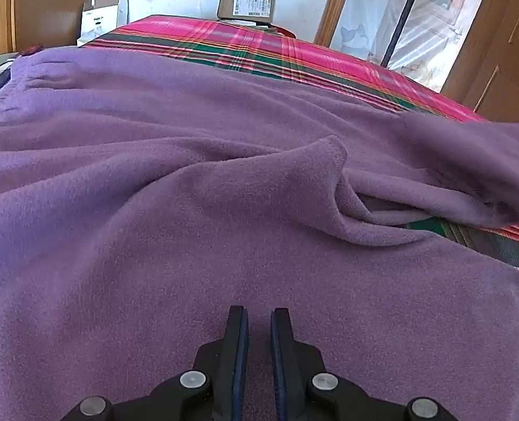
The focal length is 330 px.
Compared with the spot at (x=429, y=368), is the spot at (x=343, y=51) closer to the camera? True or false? false
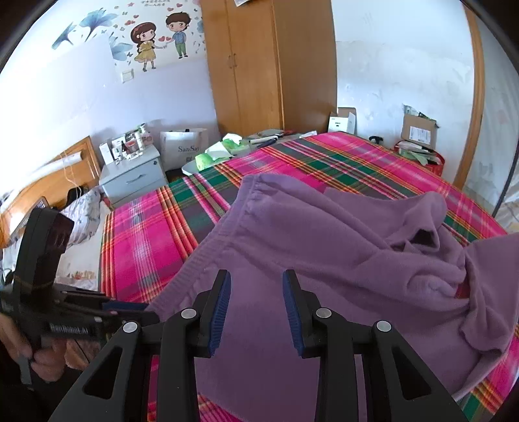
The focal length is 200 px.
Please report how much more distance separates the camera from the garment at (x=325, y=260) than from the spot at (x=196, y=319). 0.13 m
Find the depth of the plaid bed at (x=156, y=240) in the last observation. 0.29 m
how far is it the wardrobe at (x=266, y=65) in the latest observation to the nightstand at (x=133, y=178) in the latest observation 0.99 m
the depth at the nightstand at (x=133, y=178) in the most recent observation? 0.99 m
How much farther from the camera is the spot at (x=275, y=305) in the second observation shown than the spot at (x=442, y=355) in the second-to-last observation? 0.06 m
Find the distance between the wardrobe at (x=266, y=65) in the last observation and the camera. 0.84 m
